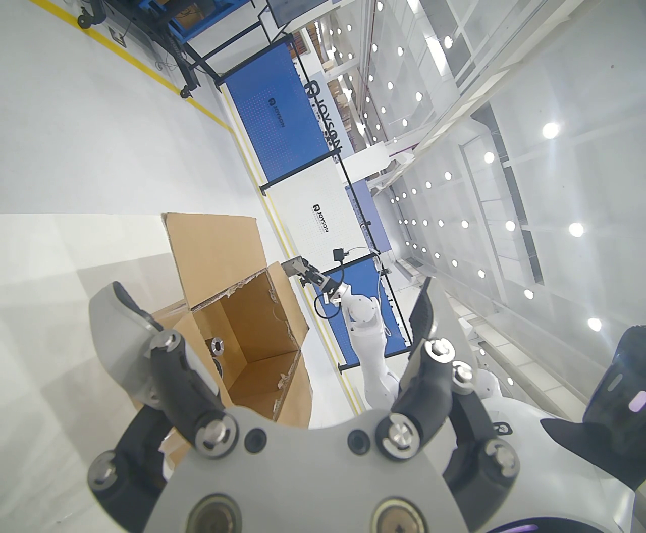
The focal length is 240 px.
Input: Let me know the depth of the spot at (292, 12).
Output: That's 184.6 cm.
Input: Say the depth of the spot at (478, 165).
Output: 509.0 cm, roughly.
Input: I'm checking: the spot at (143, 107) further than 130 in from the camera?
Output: Nope
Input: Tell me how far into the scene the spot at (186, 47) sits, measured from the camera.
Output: About 235.0 cm.
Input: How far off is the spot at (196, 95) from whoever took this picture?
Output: Somewhere near 238.7 cm.
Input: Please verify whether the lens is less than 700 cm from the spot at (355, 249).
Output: Yep
